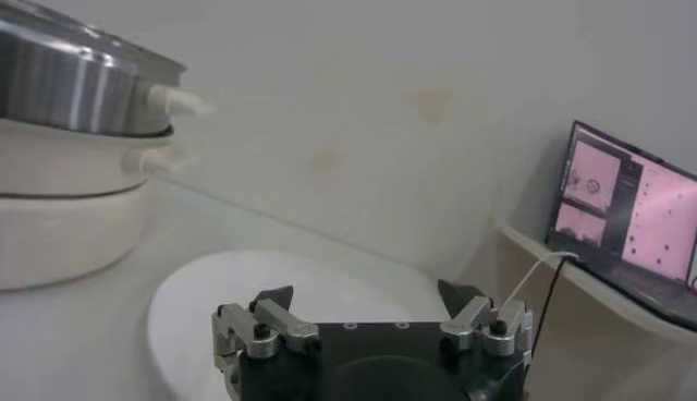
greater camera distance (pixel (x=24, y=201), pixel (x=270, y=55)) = Pixel (x=270, y=55)
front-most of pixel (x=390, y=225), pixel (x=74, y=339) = Pixel (x=74, y=339)
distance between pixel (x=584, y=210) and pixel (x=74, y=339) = 80.8 cm
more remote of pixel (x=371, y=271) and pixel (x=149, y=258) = Pixel (x=371, y=271)
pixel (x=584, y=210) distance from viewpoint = 70.5 cm
